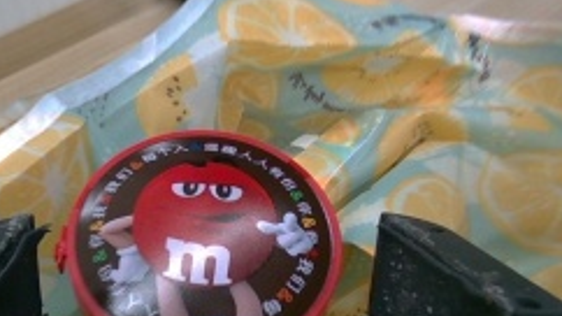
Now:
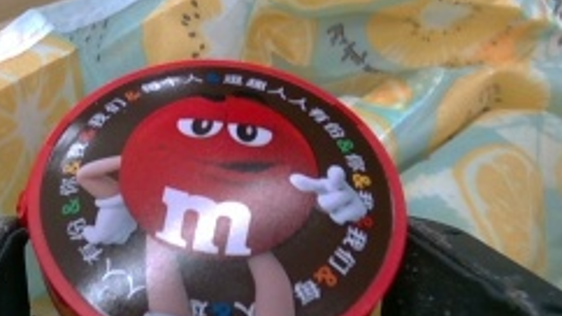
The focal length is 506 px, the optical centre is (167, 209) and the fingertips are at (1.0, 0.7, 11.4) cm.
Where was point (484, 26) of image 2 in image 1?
[417, 69]
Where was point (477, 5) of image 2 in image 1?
[408, 57]
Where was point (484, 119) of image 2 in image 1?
[416, 152]
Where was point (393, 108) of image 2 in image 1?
[344, 145]
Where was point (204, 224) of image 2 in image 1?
[196, 263]
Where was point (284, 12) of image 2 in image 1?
[250, 70]
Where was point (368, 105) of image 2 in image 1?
[324, 143]
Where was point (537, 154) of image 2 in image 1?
[458, 178]
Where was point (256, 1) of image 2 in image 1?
[226, 68]
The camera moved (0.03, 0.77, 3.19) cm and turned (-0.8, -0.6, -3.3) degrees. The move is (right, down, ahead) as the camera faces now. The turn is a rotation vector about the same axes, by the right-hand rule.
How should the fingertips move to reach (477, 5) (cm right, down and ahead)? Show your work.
In image 1: (408, 57)
Lens distortion: small
Without the rotation = (408, 57) rotated by (0.8, 0.6, 3.3) degrees = (424, 63)
Disparity in y = 63 - 5 = 58 px
Pixels from centre = 63 - 209 = -146 px
Depth = (focal length * move down - pixels from centre * move ahead) / disparity = (506 * 0.77 - (-146) * 3.19) / 58 = (389.62 - (-465.74)) / 58 = 855.36 / 58 = 14.7 cm
Right of the camera = (x - centre x) * depth / focal length = (477 - 167) * 14.7 / 506 = 9.0 cm
Down from the camera = (y - centre y) * depth / focal length = (5 - 209) * 14.7 / 506 = -5.9 cm
Offset = (right, down, depth) - fingertips = (9.0, -5.9, 14.7) - (1.0, 0.7, 11.4) = (8.0, -6.6, 3.3) cm
Between the fingers? no
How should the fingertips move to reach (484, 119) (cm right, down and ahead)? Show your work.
In image 1: (416, 152)
Lens distortion: small
Without the rotation = (416, 152) rotated by (0.8, 0.6, 3.3) degrees = (426, 159)
Disparity in x = 426 - 484 = -58 px
Pixels from centre = 426 - 167 = 259 px
Depth = (focal length * move right - pixels from centre * move ahead) / disparity = (506 * 0.03 - 259 * 3.19) / (-58) = (15.18 - 826.21) / (-58) = -811.03 / (-58) = 14.0 cm
Right of the camera = (x - centre x) * depth / focal length = (484 - 167) * 14.0 / 506 = 8.8 cm
Down from the camera = (y - centre y) * depth / focal length = (119 - 209) * 14.0 / 506 = -2.5 cm
Offset = (right, down, depth) - fingertips = (8.8, -2.5, 14.0) - (1.0, 0.7, 11.4) = (7.8, -3.2, 2.6) cm
Between the fingers? no
